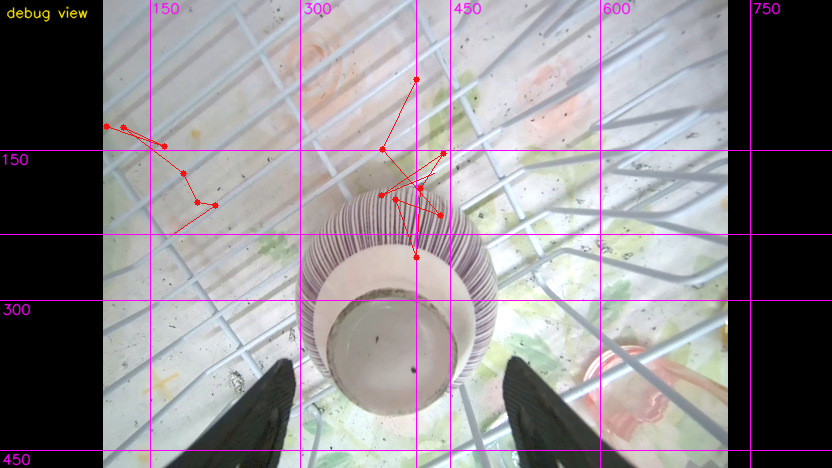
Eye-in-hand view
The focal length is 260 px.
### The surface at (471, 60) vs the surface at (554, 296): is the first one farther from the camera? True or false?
false

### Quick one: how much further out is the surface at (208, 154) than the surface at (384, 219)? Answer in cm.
5.2 cm

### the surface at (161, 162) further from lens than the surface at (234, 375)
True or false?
false

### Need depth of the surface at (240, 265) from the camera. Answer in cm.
17.8 cm

